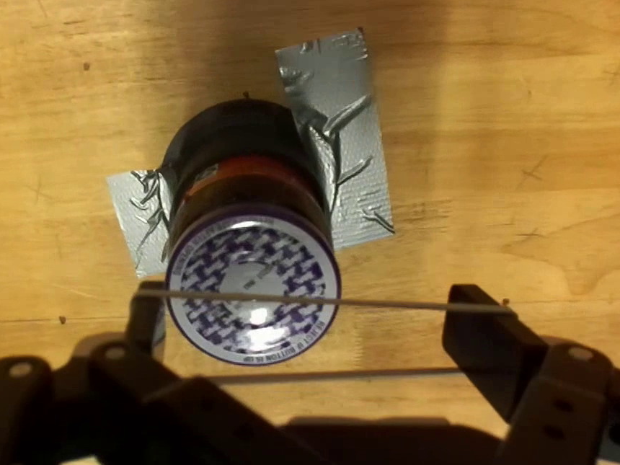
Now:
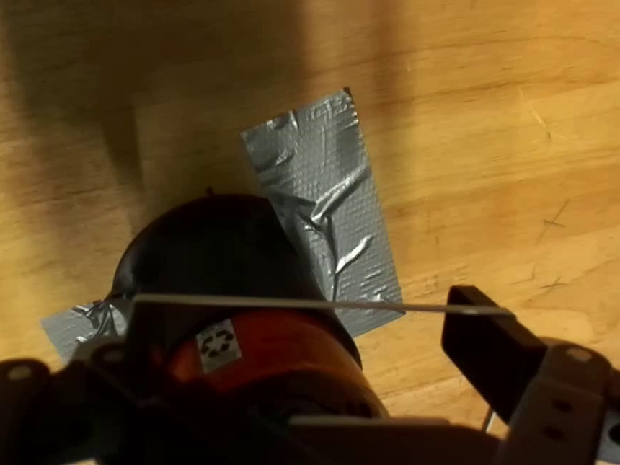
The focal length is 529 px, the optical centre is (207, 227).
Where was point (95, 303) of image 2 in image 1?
[148, 171]
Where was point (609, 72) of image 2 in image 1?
[584, 46]
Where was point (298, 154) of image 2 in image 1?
[318, 76]
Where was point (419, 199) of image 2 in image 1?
[413, 131]
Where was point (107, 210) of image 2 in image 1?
[168, 96]
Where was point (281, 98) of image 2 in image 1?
[310, 28]
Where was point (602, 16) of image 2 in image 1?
out of view
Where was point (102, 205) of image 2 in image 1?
[166, 92]
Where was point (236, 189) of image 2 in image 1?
[266, 96]
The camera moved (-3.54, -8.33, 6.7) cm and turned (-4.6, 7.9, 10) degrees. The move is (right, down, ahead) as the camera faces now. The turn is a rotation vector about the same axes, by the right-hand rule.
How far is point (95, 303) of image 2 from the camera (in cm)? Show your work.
Same point in image 1: (148, 171)
Lens distortion: small
Without the rotation = (148, 171) rotated by (4.6, -7.9, -10) degrees = (59, 144)
Disparity in y = 144 - 303 = -159 px
Pixels from centre = 144 - 227 = -83 px
Depth = (focal length * move down - pixels from centre * move ahead) / disparity = (529 * (-8.33) - (-83) * 6.7) / (-159) = (-4406.57 - (-556.1)) / (-159) = -3850.47 / (-159) = 24.2 cm
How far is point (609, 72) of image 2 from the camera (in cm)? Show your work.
Same point in image 1: (584, 46)
Lens distortion: small
Without the rotation = (584, 46) rotated by (4.6, -7.9, -10) degrees = (456, -41)
Disparity in x = 456 - 609 = -153 px
Pixels from centre = 456 - 207 = 249 px
Depth = (focal length * move right - pixels from centre * move ahead) / disparity = (529 * (-3.54) - 249 * 6.7) / (-153) = (-1872.66 - 1668.3) / (-153) = -3540.96 / (-153) = 23.1 cm
